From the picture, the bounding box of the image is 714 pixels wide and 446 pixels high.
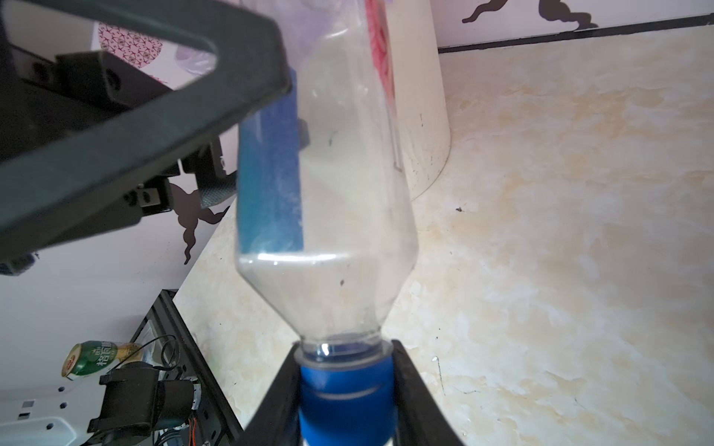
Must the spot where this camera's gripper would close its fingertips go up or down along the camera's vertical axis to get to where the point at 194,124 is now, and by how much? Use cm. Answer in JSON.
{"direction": "up", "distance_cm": 6.8}

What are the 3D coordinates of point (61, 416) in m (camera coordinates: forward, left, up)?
(0.276, 0.315, -0.214)

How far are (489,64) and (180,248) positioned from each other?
794 mm

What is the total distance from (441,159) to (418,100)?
0.414 ft

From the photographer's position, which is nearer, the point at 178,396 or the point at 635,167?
the point at 635,167

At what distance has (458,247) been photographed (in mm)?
326

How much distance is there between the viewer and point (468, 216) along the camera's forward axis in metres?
0.335

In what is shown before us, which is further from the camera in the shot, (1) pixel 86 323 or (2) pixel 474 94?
(1) pixel 86 323

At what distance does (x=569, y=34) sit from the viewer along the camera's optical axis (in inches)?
15.32

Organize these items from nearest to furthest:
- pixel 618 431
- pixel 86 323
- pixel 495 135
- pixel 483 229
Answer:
pixel 618 431
pixel 483 229
pixel 495 135
pixel 86 323

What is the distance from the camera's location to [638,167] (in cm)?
26.8

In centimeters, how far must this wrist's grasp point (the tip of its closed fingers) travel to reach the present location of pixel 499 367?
24.9

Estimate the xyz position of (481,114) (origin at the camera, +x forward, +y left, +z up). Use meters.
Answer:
(0.390, -0.211, 0.143)

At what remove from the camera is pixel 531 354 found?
250mm

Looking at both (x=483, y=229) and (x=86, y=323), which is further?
(x=86, y=323)

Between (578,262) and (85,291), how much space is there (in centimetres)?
86.7

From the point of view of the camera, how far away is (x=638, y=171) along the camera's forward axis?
26.6cm

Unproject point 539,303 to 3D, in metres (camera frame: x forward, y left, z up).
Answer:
(0.262, -0.204, -0.090)

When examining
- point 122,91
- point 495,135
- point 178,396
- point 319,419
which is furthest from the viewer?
point 178,396

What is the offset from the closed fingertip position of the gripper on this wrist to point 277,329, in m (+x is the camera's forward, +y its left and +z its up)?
(0.322, 0.113, -0.134)

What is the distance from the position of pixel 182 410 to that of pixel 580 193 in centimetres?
61.6

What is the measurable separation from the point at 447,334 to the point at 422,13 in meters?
0.314

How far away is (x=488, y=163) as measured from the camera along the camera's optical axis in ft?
1.156

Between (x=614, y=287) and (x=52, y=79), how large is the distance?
16.22 inches

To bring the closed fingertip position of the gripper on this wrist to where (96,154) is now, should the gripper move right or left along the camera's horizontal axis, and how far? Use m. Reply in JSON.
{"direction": "left", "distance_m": 0.049}

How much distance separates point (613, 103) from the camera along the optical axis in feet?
0.999

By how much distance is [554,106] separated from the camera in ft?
1.112
